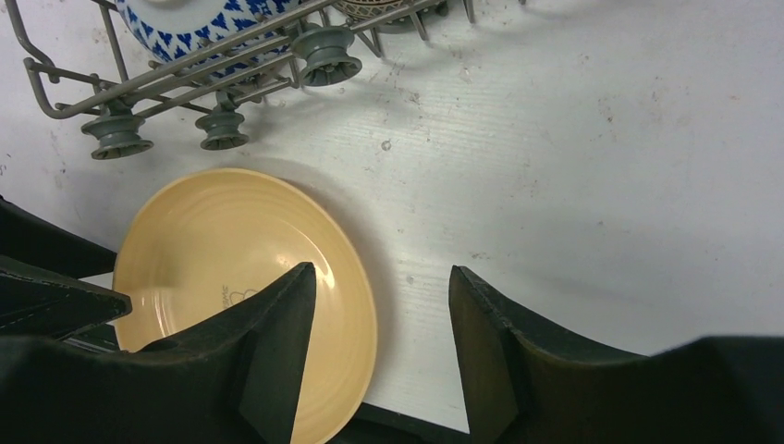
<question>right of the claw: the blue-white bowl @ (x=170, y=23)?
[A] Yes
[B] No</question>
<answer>[B]</answer>
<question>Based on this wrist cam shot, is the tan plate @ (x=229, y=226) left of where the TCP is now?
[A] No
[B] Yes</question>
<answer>[B]</answer>
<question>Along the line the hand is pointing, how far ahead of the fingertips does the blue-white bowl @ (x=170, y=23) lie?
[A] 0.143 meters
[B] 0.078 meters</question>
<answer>[A]</answer>
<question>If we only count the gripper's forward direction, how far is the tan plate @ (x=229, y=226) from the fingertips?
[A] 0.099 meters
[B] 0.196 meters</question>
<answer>[A]</answer>
